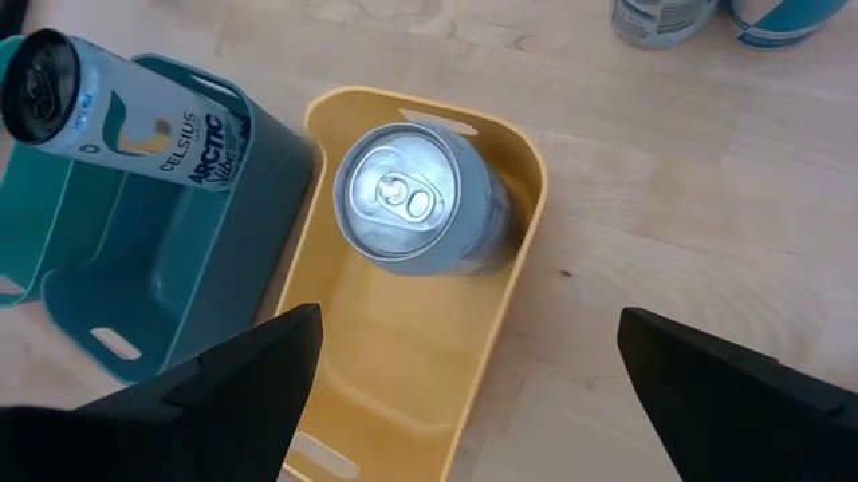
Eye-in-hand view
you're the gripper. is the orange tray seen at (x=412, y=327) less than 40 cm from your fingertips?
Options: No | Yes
Yes
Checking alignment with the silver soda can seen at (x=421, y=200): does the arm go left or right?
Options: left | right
left
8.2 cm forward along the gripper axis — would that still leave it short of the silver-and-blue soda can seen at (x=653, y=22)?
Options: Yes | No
Yes
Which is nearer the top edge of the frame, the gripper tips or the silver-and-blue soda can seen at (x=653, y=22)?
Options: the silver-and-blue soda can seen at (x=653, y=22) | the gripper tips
the silver-and-blue soda can seen at (x=653, y=22)
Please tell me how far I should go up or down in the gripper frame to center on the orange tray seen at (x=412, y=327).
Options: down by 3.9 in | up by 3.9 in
down by 3.9 in
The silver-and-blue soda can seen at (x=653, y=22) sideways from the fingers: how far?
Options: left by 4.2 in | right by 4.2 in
right by 4.2 in
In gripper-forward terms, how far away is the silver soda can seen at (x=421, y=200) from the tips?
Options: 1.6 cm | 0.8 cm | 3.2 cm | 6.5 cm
6.5 cm
